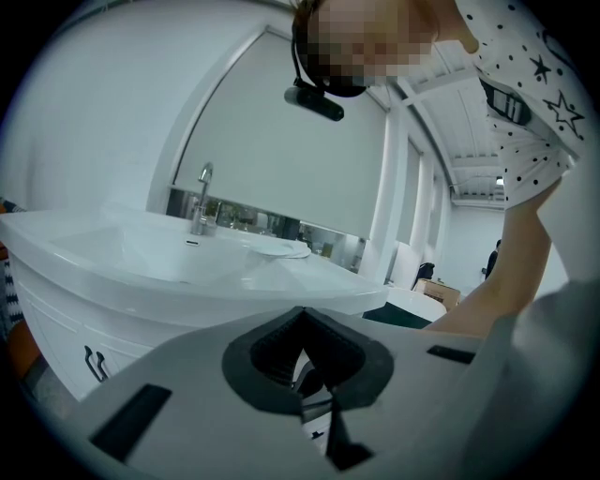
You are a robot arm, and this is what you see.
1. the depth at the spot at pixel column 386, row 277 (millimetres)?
1932
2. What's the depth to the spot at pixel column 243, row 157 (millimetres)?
701
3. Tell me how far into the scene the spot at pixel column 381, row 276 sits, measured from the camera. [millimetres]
1225
